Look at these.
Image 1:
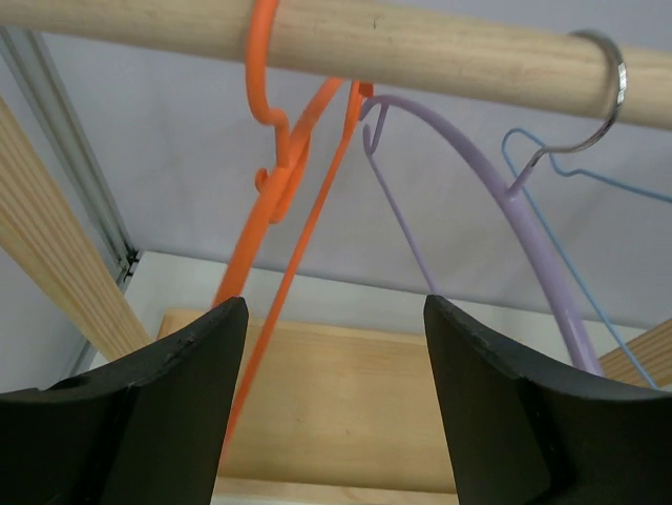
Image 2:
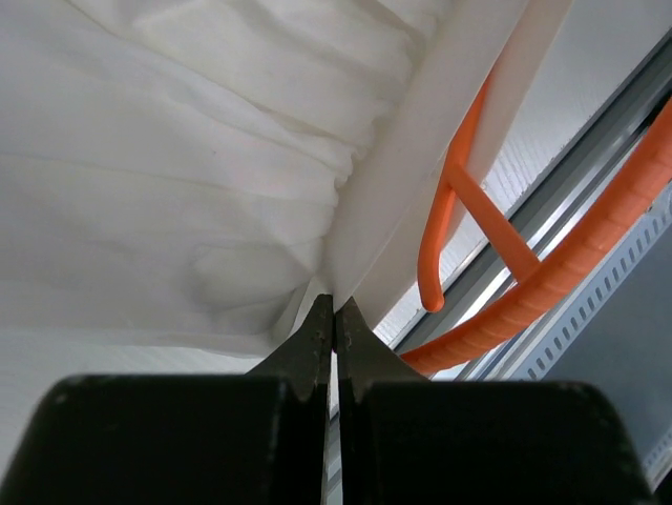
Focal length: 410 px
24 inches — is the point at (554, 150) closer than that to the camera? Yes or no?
yes
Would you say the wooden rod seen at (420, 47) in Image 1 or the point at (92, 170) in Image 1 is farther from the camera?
The point at (92, 170) in Image 1.
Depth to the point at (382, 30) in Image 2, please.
7.1 inches, roughly.
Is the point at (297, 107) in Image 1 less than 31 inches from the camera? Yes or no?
yes
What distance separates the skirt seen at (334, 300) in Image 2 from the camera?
Maybe 5.5 inches.
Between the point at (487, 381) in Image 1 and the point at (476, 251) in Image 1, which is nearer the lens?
The point at (487, 381) in Image 1, I think.
